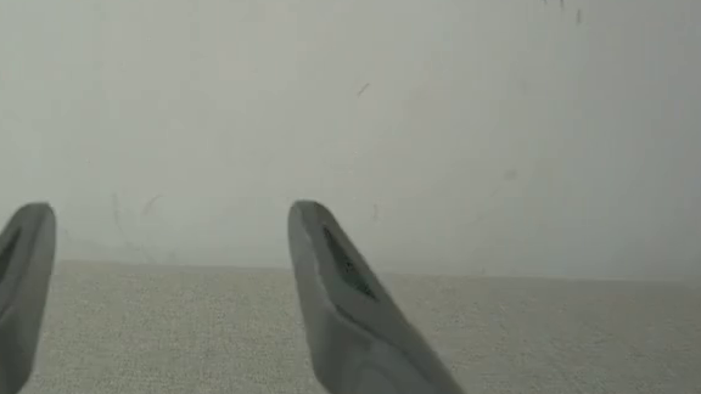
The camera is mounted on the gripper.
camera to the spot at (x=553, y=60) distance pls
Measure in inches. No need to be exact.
approx. 23 inches
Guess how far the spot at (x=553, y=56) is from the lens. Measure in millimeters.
approx. 592 millimeters
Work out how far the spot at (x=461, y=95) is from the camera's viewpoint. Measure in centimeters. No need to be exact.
approx. 60 centimeters
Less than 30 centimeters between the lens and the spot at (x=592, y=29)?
no
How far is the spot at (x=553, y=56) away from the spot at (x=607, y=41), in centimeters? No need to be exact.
approx. 5 centimeters
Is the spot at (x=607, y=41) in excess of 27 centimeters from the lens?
yes
